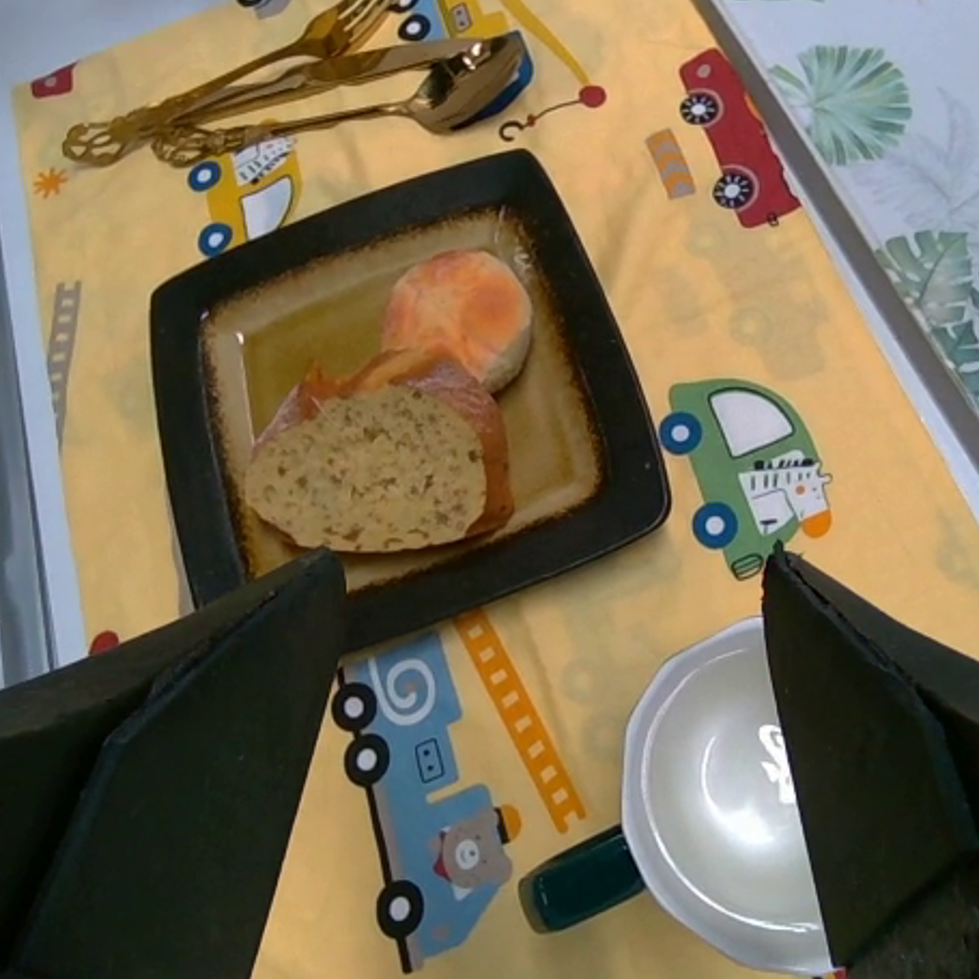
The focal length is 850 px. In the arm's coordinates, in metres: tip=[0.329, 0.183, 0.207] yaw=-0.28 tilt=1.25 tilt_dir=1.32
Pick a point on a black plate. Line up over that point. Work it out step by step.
Black plate: at (508, 183)
Where the gripper would land: (618, 691)
Error right in the picture ≈ -0.046 m
Error up in the picture ≈ 0.221 m
Picture right, in the arm's axes = (cos(yaw), sin(yaw)) = (cos(-0.28), sin(-0.28)) = (0.961, -0.276)
Picture up, in the arm's axes = (-sin(yaw), cos(yaw)) = (0.276, 0.961)
Move = error right × picture right + error up × picture up = -0.046 × (0.961, -0.276) + 0.221 × (0.276, 0.961) = (0.017, 0.225) m
New position = tip + move = (0.329, 0.183) + (0.017, 0.225) = (0.346, 0.408) m
Distance to move = √(0.017² + 0.225²) = 0.226 m
Lined up before moving (within 0.02 m)? 0.226 ≥ 0.02, so no
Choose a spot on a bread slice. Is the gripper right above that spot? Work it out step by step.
Bread slice: at (384, 459)
Where the gripper would land: (618, 691)
Error right in the picture ≈ -0.087 m
Error up in the picture ≈ 0.083 m
Picture right, in the arm's axes = (cos(yaw), sin(yaw)) = (cos(-0.28), sin(-0.28)) = (0.961, -0.276)
Picture up, in the arm's axes = (-sin(yaw), cos(yaw)) = (0.276, 0.961)
Move = error right × picture right + error up × picture up = -0.087 × (0.961, -0.276) + 0.083 × (0.276, 0.961) = (-0.061, 0.104) m
New position = tip + move = (0.329, 0.183) + (-0.061, 0.104) = (0.268, 0.287) m
Distance to move = √((-0.061)² + 0.104²) = 0.121 m
Lined up (within 0.02 m)? 0.121 ≥ 0.02, so no
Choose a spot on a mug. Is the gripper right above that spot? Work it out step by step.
Mug: at (708, 835)
Where the gripper would land: (618, 691)
Error right in the picture ≈ 0.028 m
Error up in the picture ≈ -0.048 m
Picture right, in the arm's axes = (cos(yaw), sin(yaw)) = (cos(-0.28), sin(-0.28)) = (0.961, -0.276)
Picture up, in the arm's axes = (-sin(yaw), cos(yaw)) = (0.276, 0.961)
Move = error right × picture right + error up × picture up = 0.028 × (0.961, -0.276) + (-0.048) × (0.276, 0.961) = (0.014, -0.054) m
New position = tip + move = (0.329, 0.183) + (0.014, -0.054) = (0.343, 0.129) m
Distance to move = √(0.014² + (-0.054)²) = 0.056 m
Lined up (within 0.02 m)? 0.056 ≥ 0.02, so no
